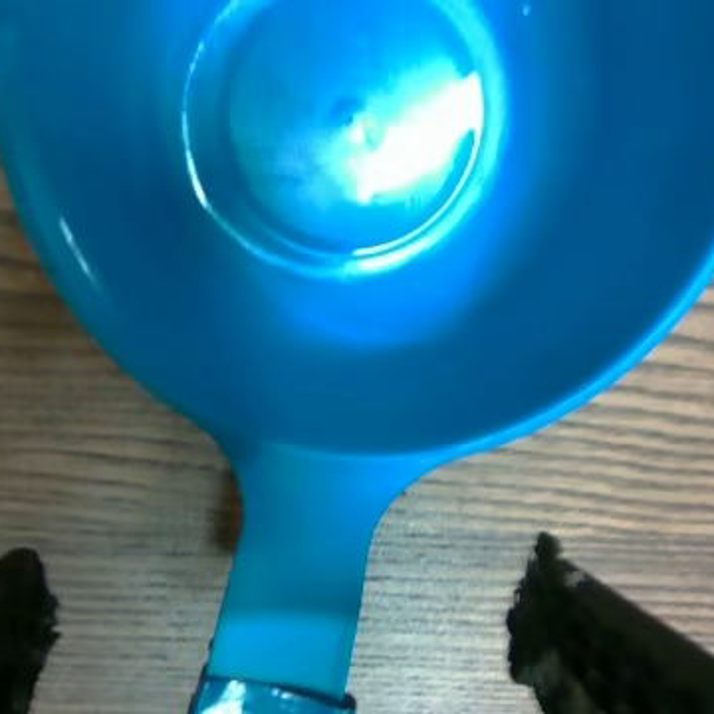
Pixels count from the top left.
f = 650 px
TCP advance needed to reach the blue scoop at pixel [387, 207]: 5 cm
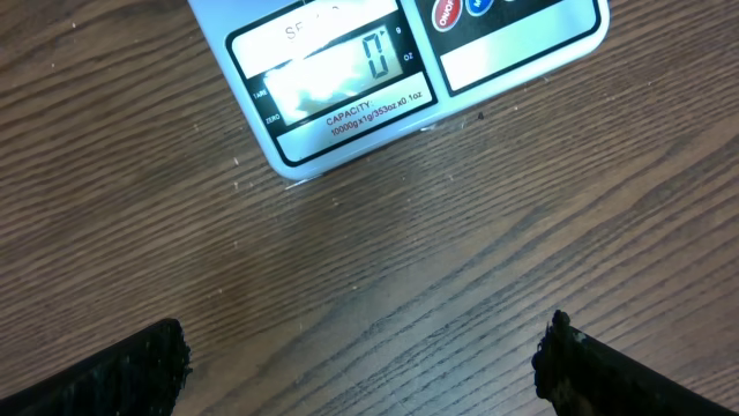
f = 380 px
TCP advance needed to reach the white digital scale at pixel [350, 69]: 9 cm
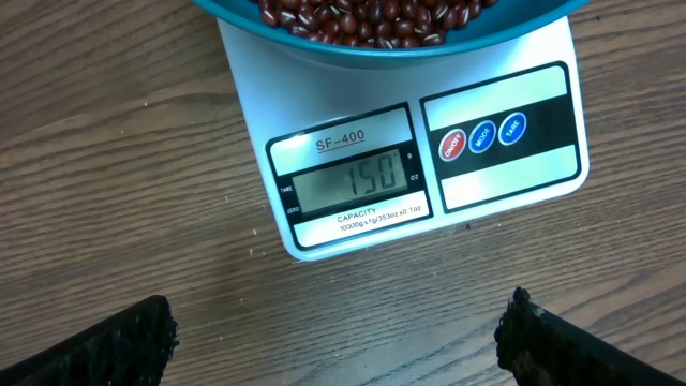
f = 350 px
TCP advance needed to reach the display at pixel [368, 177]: 8 cm
